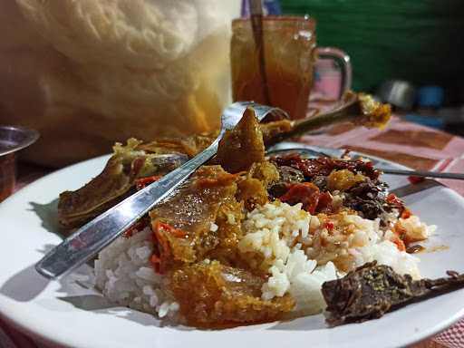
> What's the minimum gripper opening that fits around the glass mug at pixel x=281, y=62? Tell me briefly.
4.1 inches or so.
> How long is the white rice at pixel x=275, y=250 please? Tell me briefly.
That's around 6.8 inches.
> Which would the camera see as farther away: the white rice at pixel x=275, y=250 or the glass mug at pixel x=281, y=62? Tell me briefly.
The glass mug sits farther back.
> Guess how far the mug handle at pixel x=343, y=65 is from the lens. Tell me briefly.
28.9 inches from the camera.
